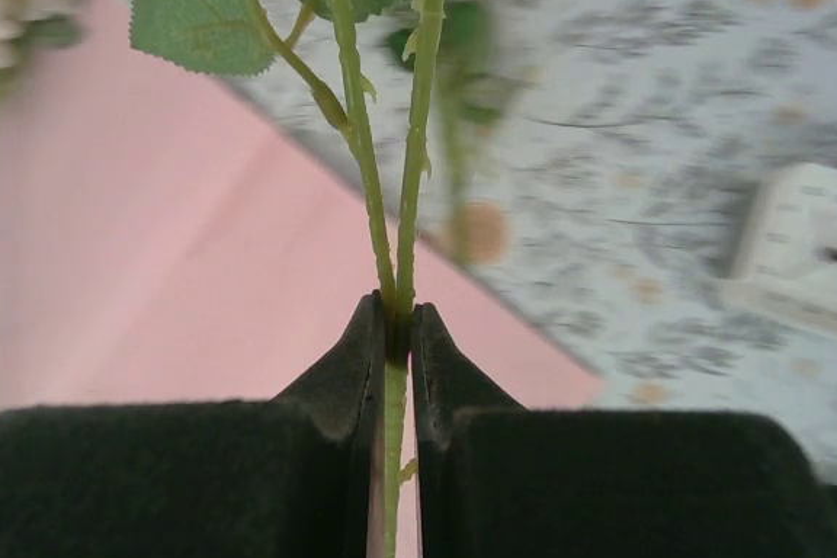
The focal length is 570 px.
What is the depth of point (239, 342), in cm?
36.9
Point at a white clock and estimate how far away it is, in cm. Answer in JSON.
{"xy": [802, 266], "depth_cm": 29.6}
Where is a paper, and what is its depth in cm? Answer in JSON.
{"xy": [176, 256], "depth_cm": 37.1}
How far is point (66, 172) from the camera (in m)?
0.38
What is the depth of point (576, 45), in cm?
34.3
